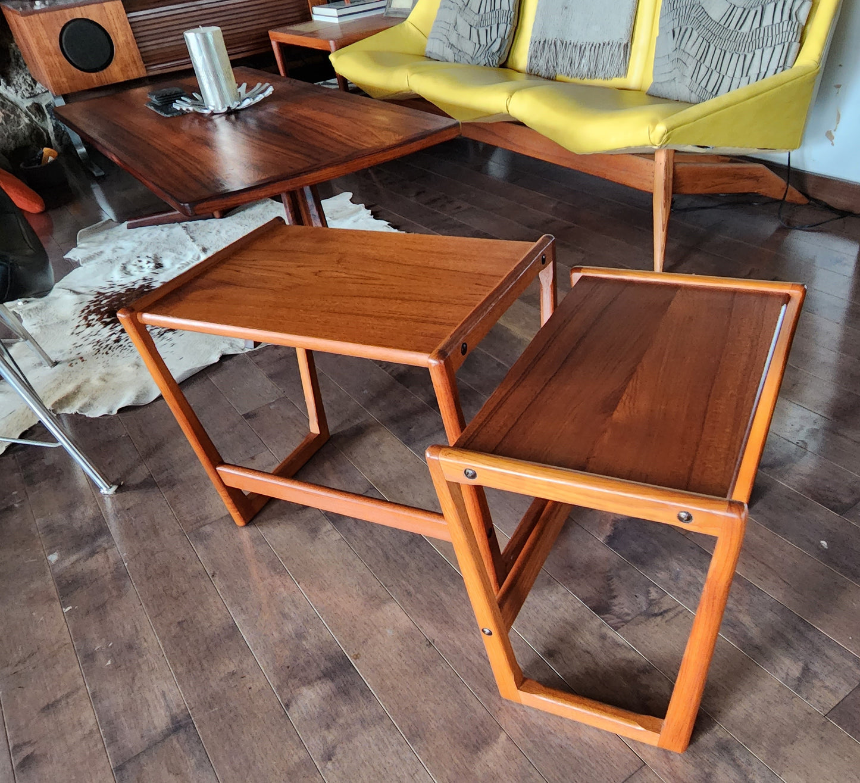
Q: Determine whether the metal candle holder is positioned at a distance of less than 1 metre from the camera. (Y/N)
A: N
Q: The surface at (x=784, y=539) vs the smaller teak side table at (x=624, y=451): is the first one farther from the camera? (Y/N)
A: Y
Q: Pick the farther one: the surface at (x=111, y=583) or the surface at (x=851, y=671). Use a full sentence.
A: Measured from the camera, the farther of the surface at (x=111, y=583) and the surface at (x=851, y=671) is the surface at (x=111, y=583).
